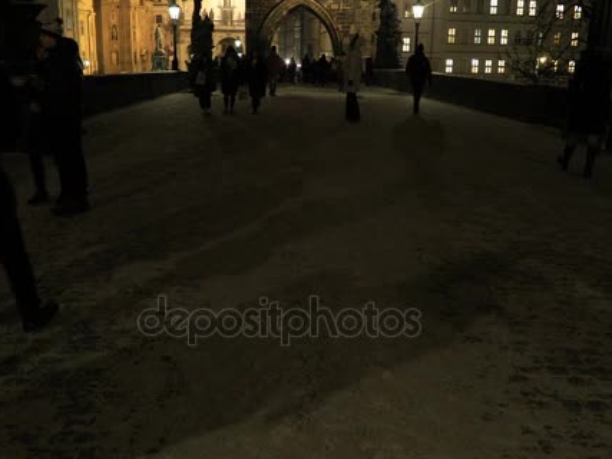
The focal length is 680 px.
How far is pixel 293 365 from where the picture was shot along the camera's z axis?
13.1 feet

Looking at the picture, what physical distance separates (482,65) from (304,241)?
62329mm

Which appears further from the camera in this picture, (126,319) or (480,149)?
(480,149)

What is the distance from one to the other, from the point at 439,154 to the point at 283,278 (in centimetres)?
742

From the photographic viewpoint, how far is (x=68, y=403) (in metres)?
3.47

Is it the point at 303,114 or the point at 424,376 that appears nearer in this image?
the point at 424,376

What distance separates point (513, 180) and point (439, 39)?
55957 mm

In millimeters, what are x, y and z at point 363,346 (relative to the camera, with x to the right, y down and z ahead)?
(358, 732, 4291)

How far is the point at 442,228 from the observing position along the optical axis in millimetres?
7111

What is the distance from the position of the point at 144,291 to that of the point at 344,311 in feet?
5.03

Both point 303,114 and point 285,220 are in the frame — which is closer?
point 285,220

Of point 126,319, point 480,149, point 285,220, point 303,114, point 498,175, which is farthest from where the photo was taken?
point 303,114

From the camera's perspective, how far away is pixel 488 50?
209 feet

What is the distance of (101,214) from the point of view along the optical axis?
296 inches

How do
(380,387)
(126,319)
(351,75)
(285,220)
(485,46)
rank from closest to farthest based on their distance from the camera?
(380,387) → (126,319) → (285,220) → (351,75) → (485,46)

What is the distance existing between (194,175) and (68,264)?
13.9 feet

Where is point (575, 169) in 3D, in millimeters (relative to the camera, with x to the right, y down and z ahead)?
(4280, -946, 11027)

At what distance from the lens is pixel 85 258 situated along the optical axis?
19.4ft

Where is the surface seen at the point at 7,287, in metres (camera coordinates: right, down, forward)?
(-2.33, 0.45, 5.24)

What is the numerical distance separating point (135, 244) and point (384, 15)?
124ft

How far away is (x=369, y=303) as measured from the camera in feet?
16.4

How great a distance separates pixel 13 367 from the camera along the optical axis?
3857 mm

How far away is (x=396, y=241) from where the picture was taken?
657 centimetres
